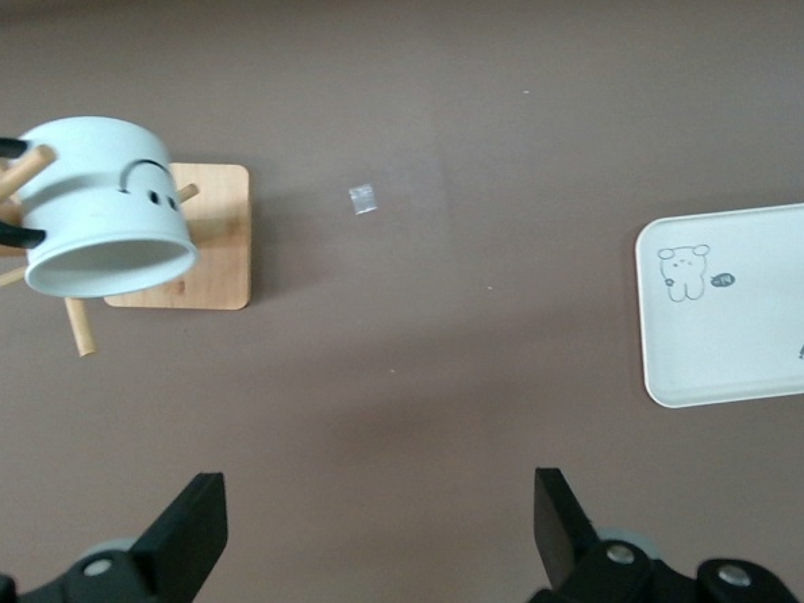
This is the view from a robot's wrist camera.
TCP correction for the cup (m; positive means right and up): [-0.163, 0.080]
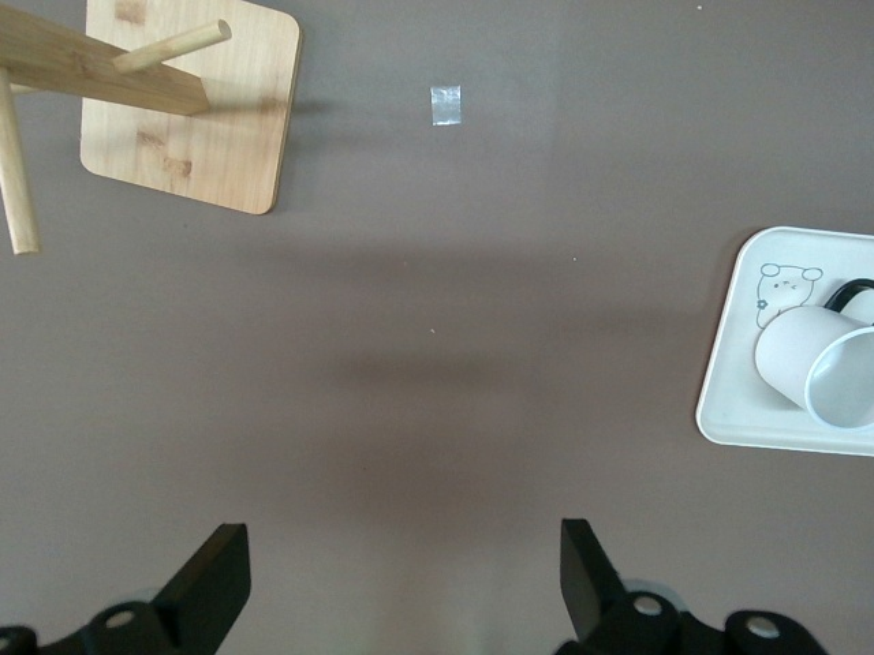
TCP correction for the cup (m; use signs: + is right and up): [0.324, 0.023]
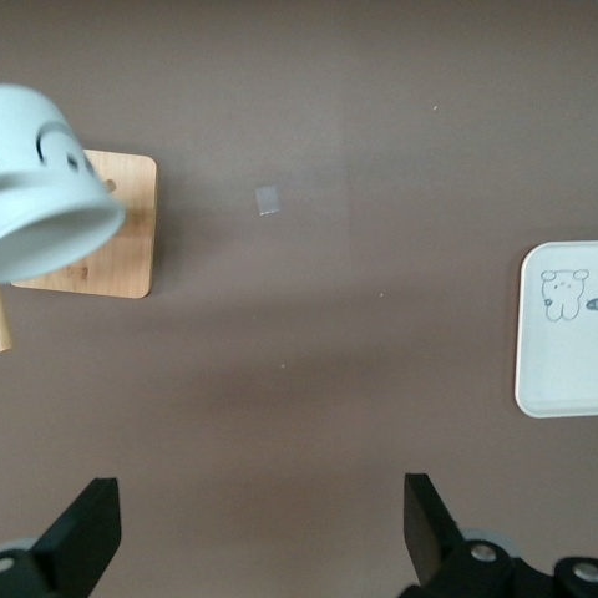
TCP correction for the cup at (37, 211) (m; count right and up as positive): [-0.130, 0.104]
